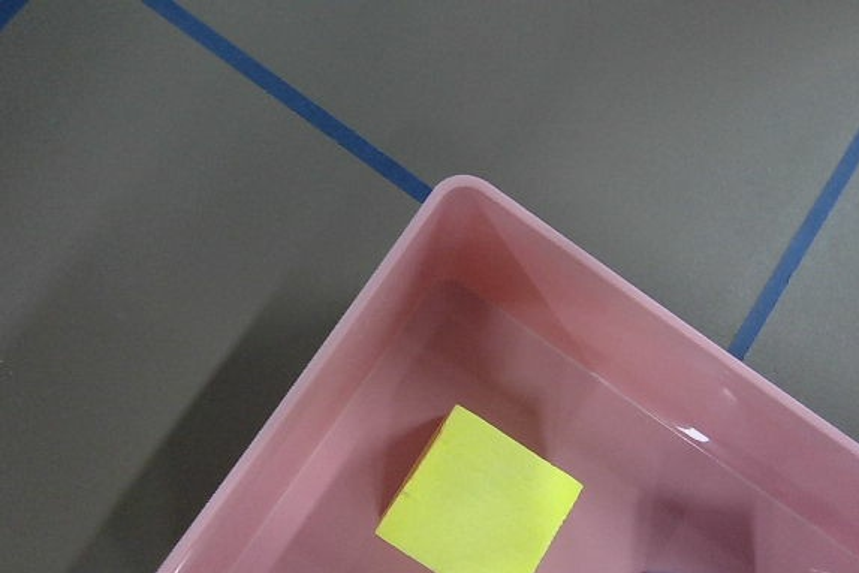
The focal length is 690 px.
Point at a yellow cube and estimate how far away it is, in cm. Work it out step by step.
Position in the image: (481, 507)
Edge pixels: (413, 467), (546, 551)
Size in pixels = √((546 - 413)² + (551 - 467)²) = 157 px
True size ≈ 6.3 cm
Distance = focal length · true size / size in pixels = 690 · 6.3 / 157 = 27.7 cm
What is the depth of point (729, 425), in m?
0.309
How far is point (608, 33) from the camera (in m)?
0.378
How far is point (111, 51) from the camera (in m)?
0.344
